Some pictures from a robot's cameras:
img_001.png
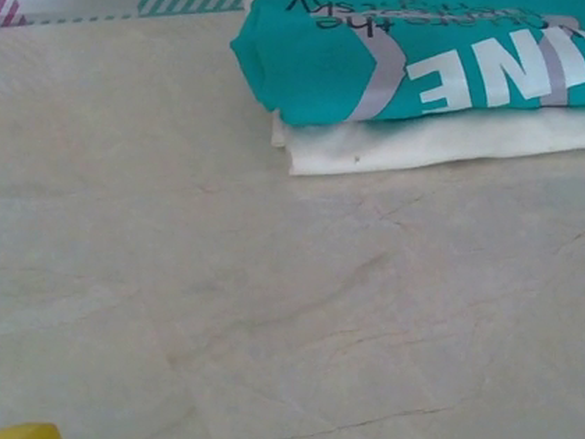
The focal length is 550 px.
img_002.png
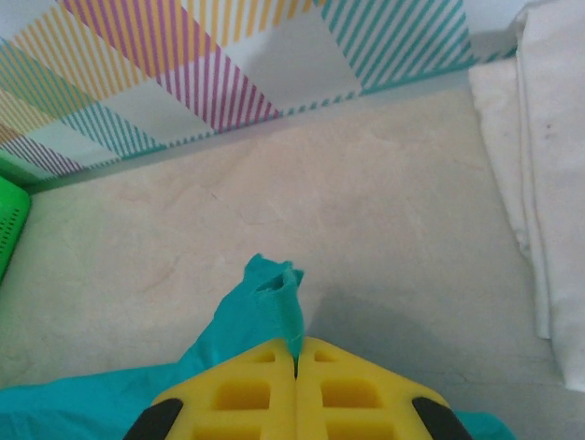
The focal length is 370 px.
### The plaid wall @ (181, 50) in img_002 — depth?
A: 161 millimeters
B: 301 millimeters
B: 301 millimeters

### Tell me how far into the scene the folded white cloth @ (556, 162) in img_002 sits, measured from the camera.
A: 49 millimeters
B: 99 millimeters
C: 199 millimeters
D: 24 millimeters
C: 199 millimeters

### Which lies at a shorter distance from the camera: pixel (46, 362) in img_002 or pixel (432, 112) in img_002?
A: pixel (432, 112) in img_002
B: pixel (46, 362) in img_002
A: pixel (432, 112) in img_002

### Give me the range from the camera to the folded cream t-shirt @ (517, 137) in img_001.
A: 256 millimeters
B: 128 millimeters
A: 256 millimeters

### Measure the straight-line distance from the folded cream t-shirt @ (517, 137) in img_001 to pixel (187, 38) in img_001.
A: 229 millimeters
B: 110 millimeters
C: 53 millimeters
A: 229 millimeters

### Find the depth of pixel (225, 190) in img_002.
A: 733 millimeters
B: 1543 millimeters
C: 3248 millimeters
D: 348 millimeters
D: 348 millimeters

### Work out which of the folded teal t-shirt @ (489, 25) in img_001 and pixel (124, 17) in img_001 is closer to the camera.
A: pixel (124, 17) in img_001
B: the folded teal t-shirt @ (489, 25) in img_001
B: the folded teal t-shirt @ (489, 25) in img_001

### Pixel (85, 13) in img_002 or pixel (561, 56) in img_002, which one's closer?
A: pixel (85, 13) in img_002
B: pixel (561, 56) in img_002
B: pixel (561, 56) in img_002

